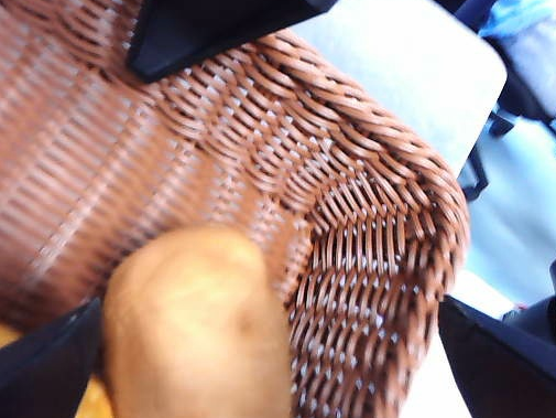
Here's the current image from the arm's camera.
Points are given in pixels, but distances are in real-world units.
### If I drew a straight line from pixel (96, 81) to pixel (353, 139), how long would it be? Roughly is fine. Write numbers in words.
one hundred twenty-one millimetres

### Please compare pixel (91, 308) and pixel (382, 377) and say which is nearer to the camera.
pixel (91, 308)

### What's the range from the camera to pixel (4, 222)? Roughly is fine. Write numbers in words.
one hundred ninety-two millimetres

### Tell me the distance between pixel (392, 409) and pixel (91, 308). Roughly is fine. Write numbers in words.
one hundred thirty-one millimetres

